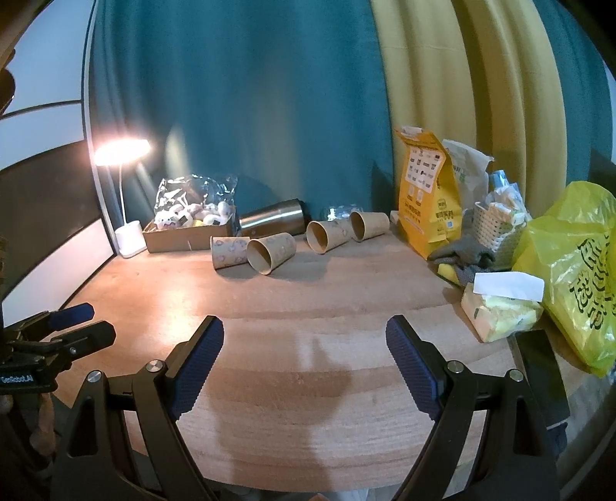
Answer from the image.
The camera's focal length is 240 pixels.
When the yellow bag at pixel (428,204) is moved to the cardboard box at pixel (195,237), does it go right or left in the photo? Answer in JSON. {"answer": "left"}
In comparison with the paper cup at pixel (366,225), is the cardboard box at pixel (195,237) positioned left or right in the photo? Answer in JSON. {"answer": "left"}
Is the paper cup at pixel (366,225) narrow enough to go between the gripper's fingers at their full opening of 42 millimetres? Answer in JSON. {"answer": false}
